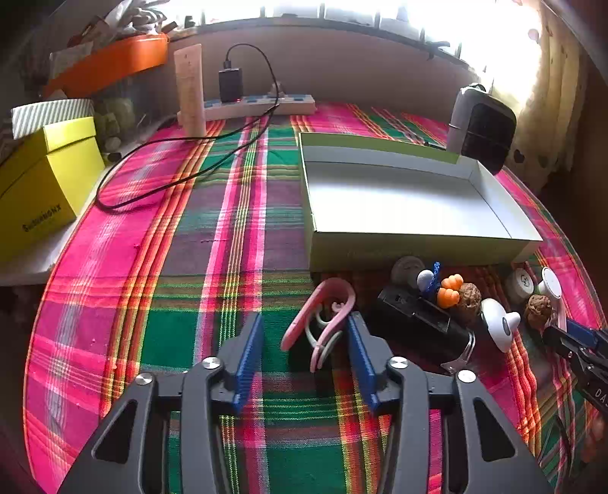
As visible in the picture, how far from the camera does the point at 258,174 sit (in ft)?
0.720

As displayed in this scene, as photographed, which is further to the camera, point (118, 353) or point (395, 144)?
point (395, 144)

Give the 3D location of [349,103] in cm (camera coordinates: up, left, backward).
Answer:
(39.0, -11.5, -49.0)

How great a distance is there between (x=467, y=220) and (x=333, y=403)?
8.41 inches

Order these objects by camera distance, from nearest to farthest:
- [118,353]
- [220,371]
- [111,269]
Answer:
[220,371], [118,353], [111,269]

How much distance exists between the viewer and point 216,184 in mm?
209

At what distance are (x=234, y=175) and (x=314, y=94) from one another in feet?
1.351

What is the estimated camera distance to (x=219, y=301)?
134mm

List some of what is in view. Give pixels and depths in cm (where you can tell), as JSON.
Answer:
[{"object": "orange tray", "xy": [110, 63]}, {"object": "yellow box", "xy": [42, 190]}, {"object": "walnut", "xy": [469, 302], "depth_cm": 11.3}, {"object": "pink clip", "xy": [323, 315], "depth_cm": 12.8}, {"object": "beige tube", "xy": [190, 91], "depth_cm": 23.0}]

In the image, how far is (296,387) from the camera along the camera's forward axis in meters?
0.106

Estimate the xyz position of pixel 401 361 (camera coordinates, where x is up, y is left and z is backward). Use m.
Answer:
(-0.038, -0.036, -0.075)

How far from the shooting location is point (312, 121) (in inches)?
13.28

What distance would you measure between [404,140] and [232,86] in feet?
1.031

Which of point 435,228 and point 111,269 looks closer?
point 111,269

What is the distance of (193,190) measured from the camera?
0.203m

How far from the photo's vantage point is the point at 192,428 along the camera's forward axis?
0.045m

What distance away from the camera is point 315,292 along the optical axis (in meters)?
0.129

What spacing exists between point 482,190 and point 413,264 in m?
0.210
